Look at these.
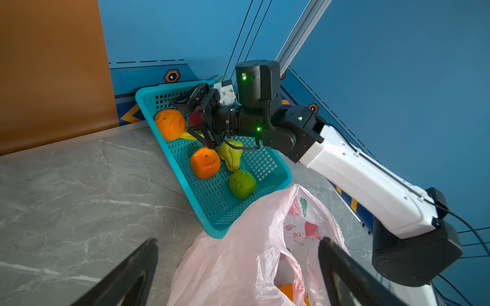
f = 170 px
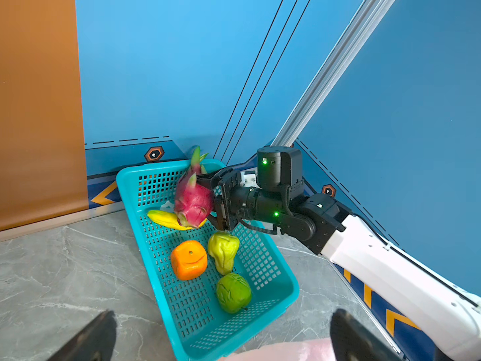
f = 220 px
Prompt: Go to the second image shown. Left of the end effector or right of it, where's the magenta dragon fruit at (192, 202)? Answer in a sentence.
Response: To center on the magenta dragon fruit at (192, 202), the arm must translate left.

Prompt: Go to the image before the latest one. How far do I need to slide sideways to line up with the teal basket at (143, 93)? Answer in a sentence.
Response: Measured sideways from the fingers, the position of the teal basket at (143, 93) is 21.0 cm left.

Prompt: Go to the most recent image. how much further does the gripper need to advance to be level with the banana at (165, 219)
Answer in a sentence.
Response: Only counting the approach direction, the banana at (165, 219) is forward of the fingertip plane by 36.5 cm.

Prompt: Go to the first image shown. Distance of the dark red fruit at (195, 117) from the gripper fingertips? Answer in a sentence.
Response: The gap from the gripper tips to the dark red fruit at (195, 117) is around 27.5 cm.

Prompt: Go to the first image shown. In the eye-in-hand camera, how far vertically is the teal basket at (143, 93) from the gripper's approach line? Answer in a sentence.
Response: On the wrist cam picture, the teal basket at (143, 93) is away from where the fingers aim, vertically, by 2.1 cm up.

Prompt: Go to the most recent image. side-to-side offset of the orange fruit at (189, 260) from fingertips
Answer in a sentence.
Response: The lateral shift required before the jaws line up with the orange fruit at (189, 260) is 6.5 cm left.

